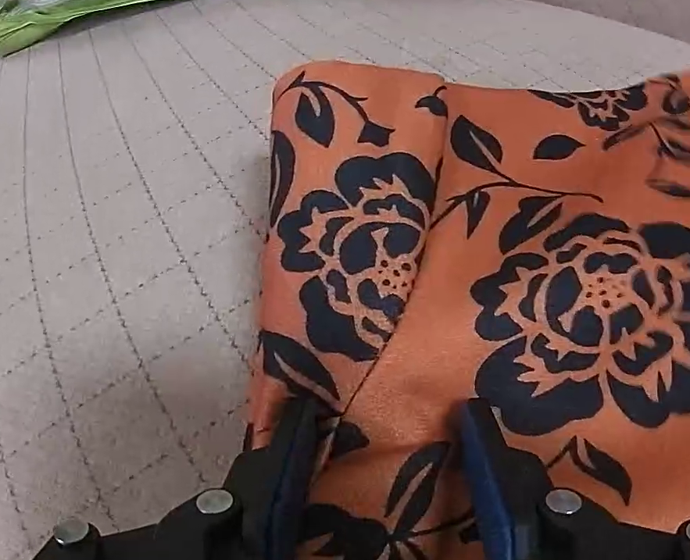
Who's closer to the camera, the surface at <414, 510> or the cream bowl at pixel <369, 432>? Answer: cream bowl not visible
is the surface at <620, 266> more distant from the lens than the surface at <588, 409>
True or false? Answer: true
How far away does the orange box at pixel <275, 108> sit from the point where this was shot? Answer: can't see any orange box
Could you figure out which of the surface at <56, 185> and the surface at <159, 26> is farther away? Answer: the surface at <159, 26>
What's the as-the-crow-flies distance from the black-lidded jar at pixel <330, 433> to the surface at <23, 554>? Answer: not in view
